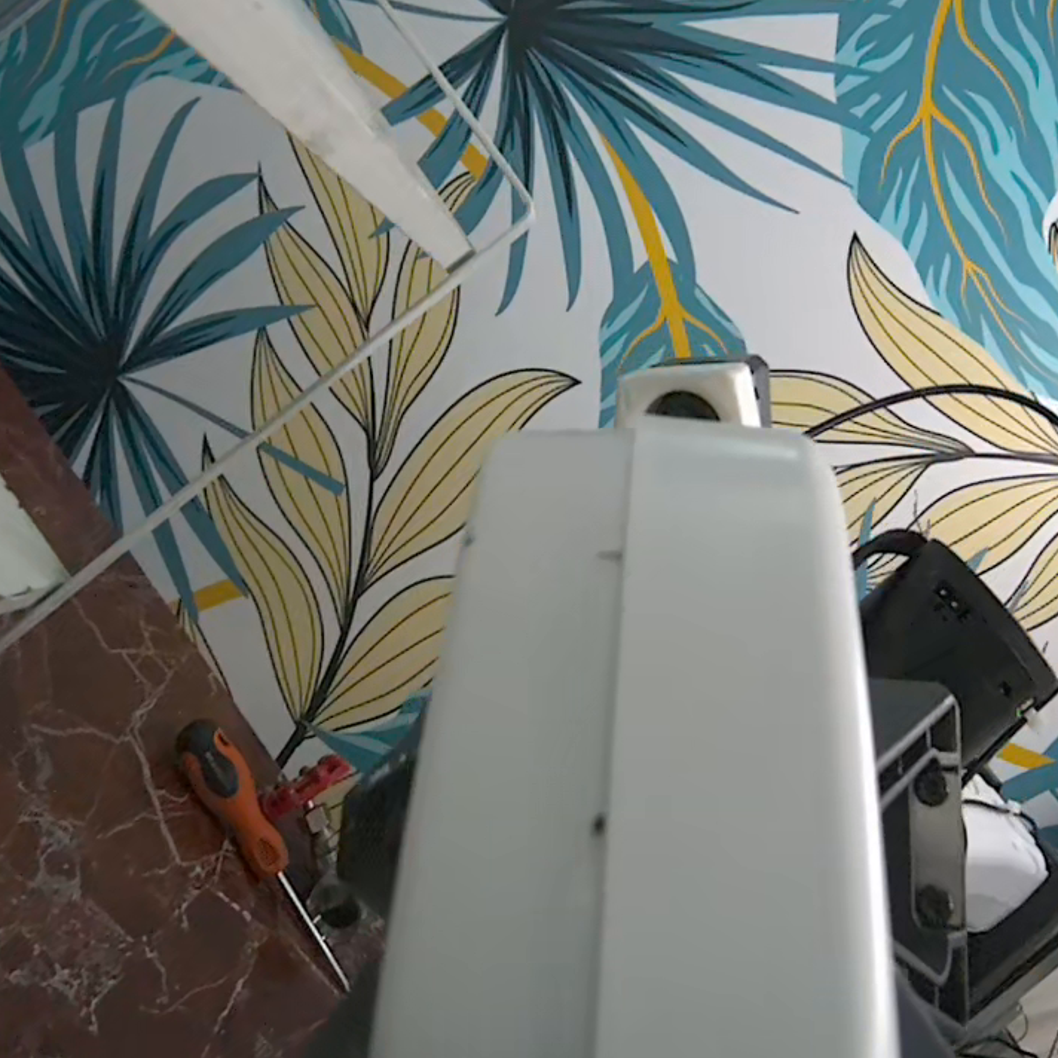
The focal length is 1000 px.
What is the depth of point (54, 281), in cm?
78.5
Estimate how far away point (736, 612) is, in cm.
9.2
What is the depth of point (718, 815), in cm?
8.2
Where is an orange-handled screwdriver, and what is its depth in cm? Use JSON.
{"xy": [211, 758], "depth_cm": 61.4}
